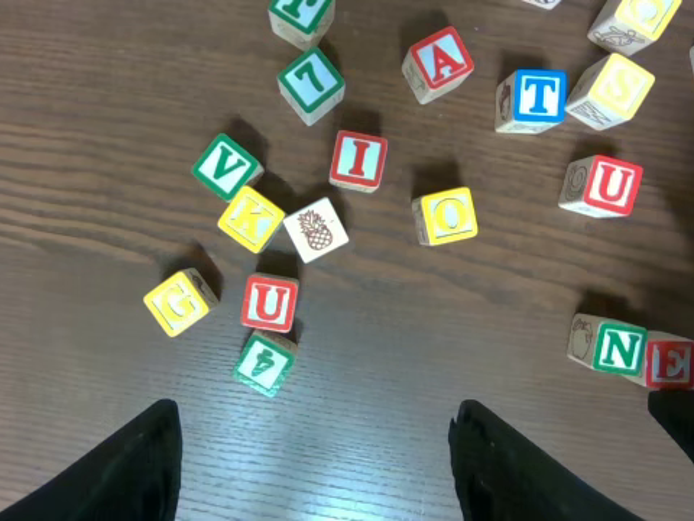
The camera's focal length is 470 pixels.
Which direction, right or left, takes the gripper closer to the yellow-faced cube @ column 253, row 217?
Left
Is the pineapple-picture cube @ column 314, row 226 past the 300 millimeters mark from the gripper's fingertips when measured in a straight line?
Nope
